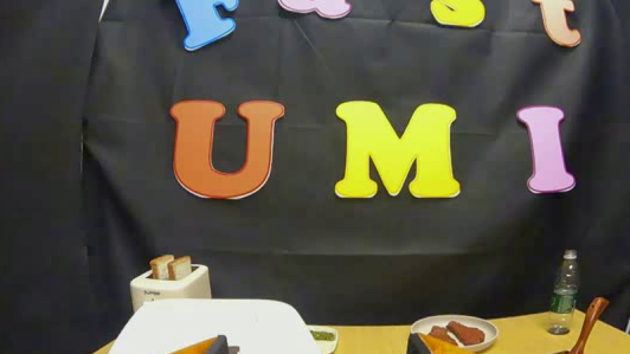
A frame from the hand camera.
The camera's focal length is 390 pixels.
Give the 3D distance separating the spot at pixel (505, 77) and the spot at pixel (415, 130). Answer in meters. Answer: About 0.358m.
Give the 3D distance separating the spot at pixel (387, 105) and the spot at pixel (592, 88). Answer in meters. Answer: About 0.720m.
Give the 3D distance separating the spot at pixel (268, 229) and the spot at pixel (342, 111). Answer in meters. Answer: About 0.409m.
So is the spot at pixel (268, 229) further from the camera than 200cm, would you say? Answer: Nope.
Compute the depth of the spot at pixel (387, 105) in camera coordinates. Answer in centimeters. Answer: About 101.3cm.
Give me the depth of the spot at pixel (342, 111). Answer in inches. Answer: About 39.8in.
